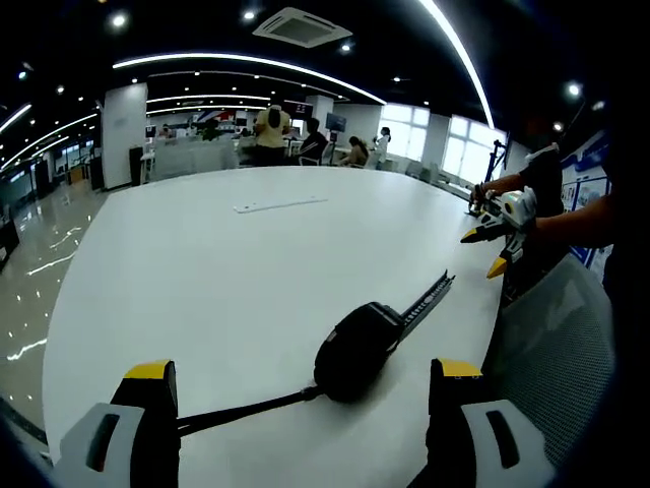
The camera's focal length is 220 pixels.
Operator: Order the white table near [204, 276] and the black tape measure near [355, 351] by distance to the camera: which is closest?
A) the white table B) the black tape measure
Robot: B) the black tape measure
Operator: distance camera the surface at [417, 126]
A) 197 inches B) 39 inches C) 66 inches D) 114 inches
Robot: A) 197 inches
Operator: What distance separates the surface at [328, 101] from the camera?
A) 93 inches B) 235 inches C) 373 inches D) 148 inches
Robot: B) 235 inches
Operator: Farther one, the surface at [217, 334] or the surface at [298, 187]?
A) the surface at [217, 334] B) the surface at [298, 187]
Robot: B) the surface at [298, 187]
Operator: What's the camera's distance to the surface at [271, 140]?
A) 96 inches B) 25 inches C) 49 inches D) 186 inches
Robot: A) 96 inches
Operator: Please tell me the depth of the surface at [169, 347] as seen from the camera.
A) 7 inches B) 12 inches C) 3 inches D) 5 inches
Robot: A) 7 inches
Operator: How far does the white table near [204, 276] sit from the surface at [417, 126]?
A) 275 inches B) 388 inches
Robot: A) 275 inches
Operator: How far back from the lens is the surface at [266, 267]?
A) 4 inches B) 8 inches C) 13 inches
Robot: C) 13 inches
